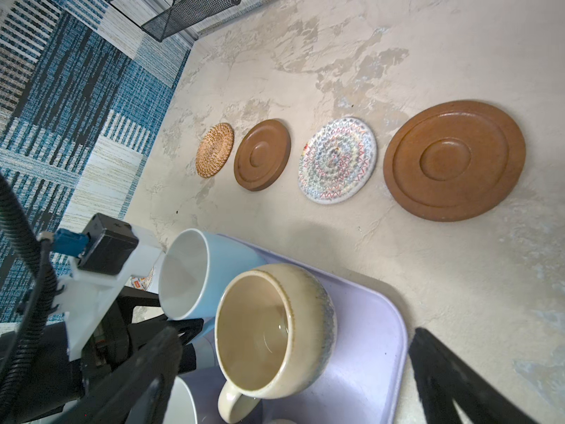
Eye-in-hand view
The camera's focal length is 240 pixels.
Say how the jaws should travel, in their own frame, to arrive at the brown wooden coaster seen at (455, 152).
Right: 14.8 centimetres; up: 3.4 centimetres; forward: 15.9 centimetres.
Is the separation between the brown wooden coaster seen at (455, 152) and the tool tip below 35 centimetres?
Yes.
